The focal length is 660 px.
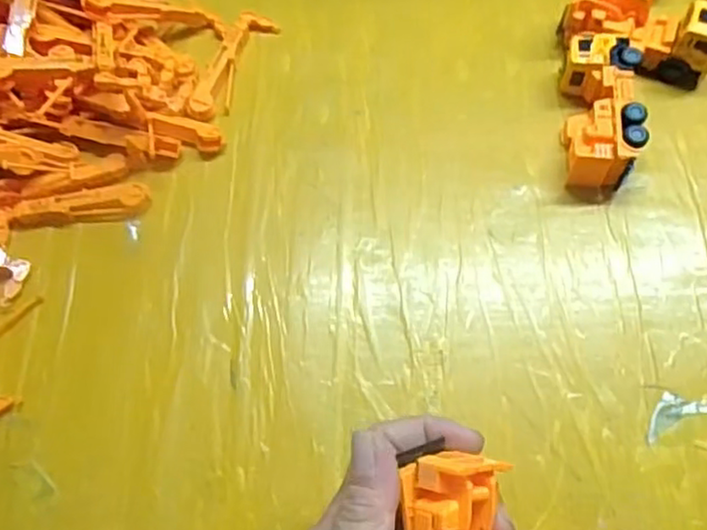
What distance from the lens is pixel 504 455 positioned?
362 mm

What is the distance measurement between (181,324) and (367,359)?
0.12 m

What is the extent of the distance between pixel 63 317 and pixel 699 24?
0.45 meters

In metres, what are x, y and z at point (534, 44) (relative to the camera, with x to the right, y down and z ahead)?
(0.133, -0.162, 0.486)

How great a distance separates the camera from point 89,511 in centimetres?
35.9

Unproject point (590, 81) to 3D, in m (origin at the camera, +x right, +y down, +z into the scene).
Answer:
(0.157, -0.121, 0.438)

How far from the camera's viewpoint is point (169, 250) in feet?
1.40

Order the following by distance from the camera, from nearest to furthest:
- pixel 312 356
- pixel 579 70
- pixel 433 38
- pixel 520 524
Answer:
pixel 520 524 → pixel 312 356 → pixel 579 70 → pixel 433 38

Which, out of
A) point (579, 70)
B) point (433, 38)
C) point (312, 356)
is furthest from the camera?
point (433, 38)

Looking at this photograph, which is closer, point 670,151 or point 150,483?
point 150,483

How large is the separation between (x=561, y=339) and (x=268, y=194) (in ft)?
0.68

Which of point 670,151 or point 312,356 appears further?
point 670,151

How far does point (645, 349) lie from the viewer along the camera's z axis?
0.38 m

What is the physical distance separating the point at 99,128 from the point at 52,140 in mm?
32

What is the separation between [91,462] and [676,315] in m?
0.35

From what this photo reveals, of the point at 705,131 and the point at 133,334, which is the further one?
the point at 705,131

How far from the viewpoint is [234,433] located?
37.4 centimetres

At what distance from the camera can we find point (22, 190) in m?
0.43

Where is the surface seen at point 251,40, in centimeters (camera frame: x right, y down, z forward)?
(-7.7, -16.8, 49.7)

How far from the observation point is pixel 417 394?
1.240 ft

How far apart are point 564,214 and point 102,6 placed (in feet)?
1.10

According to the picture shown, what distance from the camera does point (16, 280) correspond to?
41.2 cm

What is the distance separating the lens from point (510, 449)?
0.36 meters
